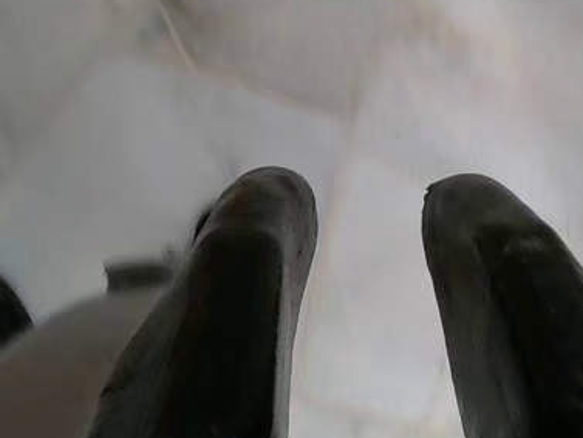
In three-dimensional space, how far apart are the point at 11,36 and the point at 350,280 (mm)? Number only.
423
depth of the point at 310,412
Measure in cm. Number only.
69
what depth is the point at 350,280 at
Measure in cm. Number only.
67
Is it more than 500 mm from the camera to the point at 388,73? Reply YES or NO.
YES.
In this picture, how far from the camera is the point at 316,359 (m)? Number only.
0.68
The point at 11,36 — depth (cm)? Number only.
64
